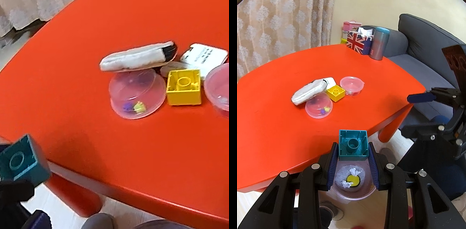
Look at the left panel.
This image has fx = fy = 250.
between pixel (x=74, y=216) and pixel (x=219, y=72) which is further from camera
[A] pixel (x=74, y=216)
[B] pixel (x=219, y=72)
A
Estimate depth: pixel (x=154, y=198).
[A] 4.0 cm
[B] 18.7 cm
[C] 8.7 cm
B
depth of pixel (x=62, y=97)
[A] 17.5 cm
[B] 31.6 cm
B
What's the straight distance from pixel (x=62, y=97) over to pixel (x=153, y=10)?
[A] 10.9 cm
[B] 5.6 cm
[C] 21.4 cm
C
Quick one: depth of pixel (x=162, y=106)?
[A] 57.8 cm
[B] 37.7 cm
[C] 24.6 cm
C
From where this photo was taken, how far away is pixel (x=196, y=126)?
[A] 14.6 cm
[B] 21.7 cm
B
